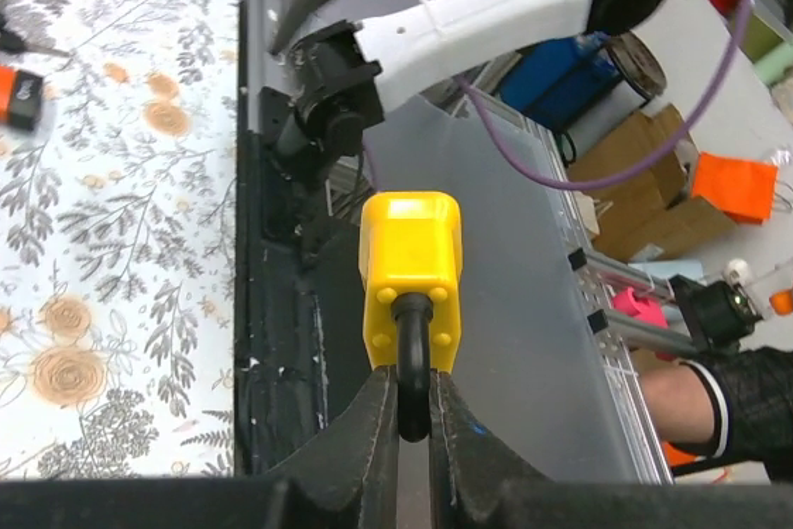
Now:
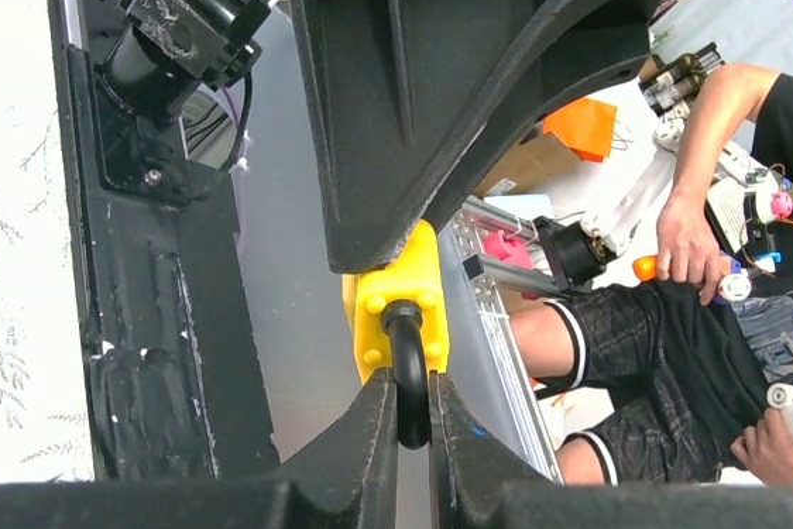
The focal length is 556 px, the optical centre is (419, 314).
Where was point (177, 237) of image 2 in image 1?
[317, 279]
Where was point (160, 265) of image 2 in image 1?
[301, 301]
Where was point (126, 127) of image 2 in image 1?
[283, 190]
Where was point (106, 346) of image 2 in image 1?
[253, 361]
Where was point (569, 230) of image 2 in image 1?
[710, 290]
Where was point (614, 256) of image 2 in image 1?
[761, 316]
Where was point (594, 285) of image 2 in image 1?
[741, 348]
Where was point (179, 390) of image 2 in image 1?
[307, 404]
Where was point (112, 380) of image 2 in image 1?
[255, 389]
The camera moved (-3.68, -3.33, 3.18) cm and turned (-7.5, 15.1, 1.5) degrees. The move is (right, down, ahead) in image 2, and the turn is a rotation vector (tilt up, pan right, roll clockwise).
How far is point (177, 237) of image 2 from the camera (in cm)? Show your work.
In image 1: (317, 279)
Lens distortion: small
With the camera's turn undone = (317, 279) rotated by (7.5, -15.1, -1.5) degrees = (148, 203)
Shift in y = 203 - 237 = -34 px
Pixels from centre = 203 - 314 = -111 px
Depth = (focal length * move down - pixels from centre * move ahead) / shift = (556 * (-3.33) - (-111) * 3.18) / (-34) = (-1851.48 - (-352.98)) / (-34) = -1498.5 / (-34) = 44.1 cm
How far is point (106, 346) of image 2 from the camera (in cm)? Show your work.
In image 1: (253, 361)
Lens distortion: small
With the camera's turn undone = (253, 361) rotated by (7.5, -15.1, -1.5) degrees = (77, 296)
Shift in y = 296 - 346 = -50 px
Pixels from centre = 296 - 314 = -18 px
Depth = (focal length * move down - pixels from centre * move ahead) / shift = (556 * (-3.33) - (-18) * 3.18) / (-50) = (-1851.48 - (-57.24)) / (-50) = -1794.24 / (-50) = 35.9 cm
